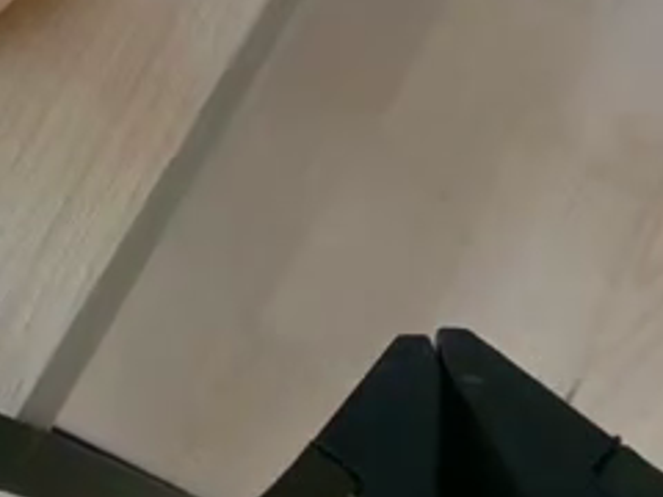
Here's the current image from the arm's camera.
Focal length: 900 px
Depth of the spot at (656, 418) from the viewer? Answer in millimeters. around 264 millimeters
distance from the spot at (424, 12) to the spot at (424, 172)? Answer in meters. around 0.070 meters
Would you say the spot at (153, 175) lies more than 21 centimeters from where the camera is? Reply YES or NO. NO
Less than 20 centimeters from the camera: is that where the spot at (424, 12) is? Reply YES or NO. NO
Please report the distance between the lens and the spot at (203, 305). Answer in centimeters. around 30.0 centimeters
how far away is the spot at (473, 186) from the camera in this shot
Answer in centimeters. around 30.5 centimeters
